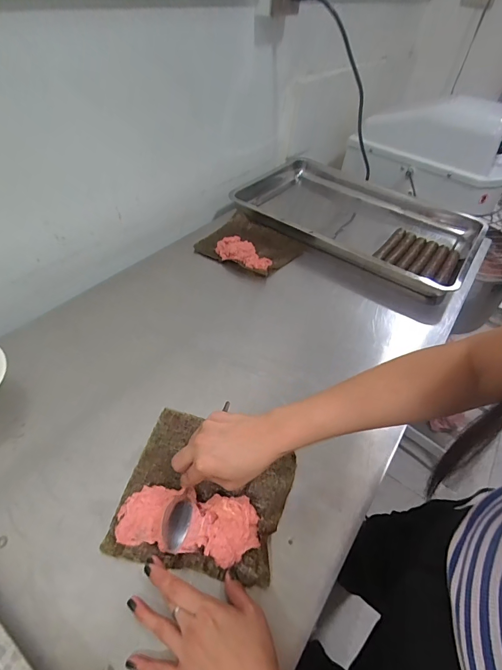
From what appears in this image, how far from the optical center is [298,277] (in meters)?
0.779

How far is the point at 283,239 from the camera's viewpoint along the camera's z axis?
88.4 cm

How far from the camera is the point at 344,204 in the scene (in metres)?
1.083

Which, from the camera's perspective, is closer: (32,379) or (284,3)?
(32,379)

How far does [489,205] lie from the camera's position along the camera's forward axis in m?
1.119

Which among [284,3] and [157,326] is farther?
[284,3]

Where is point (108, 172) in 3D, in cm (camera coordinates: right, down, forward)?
(-26.2, -29.8, 64.6)

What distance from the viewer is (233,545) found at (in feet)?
1.290

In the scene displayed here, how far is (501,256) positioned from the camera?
114.7 cm

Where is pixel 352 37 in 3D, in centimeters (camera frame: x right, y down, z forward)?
(37.6, -110.0, 130.5)

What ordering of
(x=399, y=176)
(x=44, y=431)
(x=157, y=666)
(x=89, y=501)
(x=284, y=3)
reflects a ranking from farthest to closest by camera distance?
(x=399, y=176)
(x=284, y=3)
(x=44, y=431)
(x=89, y=501)
(x=157, y=666)

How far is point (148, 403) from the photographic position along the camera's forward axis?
53.8 centimetres

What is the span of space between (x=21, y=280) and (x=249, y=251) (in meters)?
0.441

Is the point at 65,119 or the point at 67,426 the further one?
the point at 65,119

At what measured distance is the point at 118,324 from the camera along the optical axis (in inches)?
25.59

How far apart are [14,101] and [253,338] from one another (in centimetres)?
50.8

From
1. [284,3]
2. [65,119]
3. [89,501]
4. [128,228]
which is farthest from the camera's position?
[284,3]

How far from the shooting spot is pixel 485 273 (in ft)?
3.732

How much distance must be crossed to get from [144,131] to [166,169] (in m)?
0.104

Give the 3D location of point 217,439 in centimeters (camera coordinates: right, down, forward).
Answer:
(-3.4, 10.7, 36.2)

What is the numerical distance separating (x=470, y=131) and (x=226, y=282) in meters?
0.909

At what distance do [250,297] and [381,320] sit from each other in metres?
0.264

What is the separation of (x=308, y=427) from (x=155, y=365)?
12.27 inches
